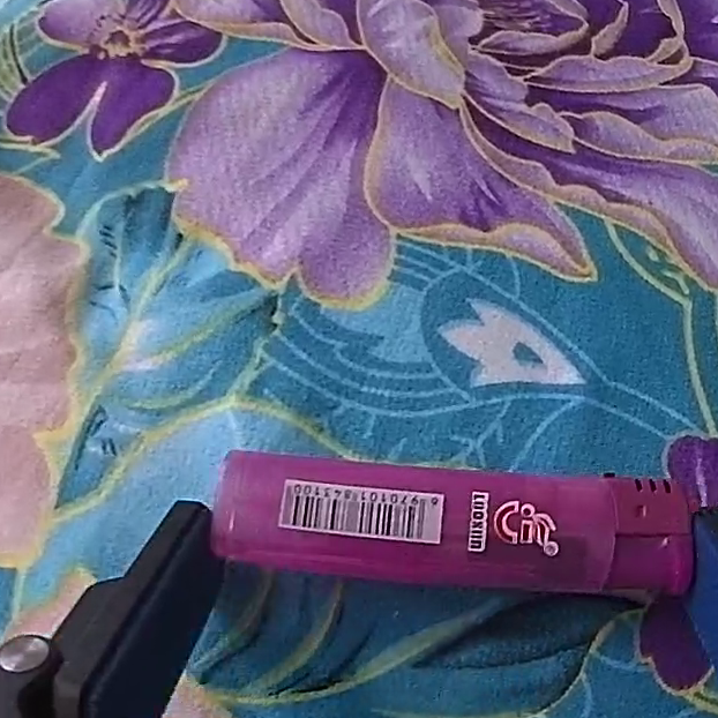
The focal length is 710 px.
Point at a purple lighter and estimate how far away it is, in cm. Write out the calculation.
Position in the image: (449, 536)
Endpoints: (451, 586), (458, 469)
Span in pixels = sqrt((458 - 451)^2 + (586 - 469)^2) = 117 px
Real span: about 1.9 cm
Depth = focal length * real span / span in pixels = 710 * 1.9 / 117 = 11.5 cm
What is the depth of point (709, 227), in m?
0.16
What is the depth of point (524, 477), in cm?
11.3
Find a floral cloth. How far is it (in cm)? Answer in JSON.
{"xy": [316, 314], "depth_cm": 14.8}
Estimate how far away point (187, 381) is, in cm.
13.9
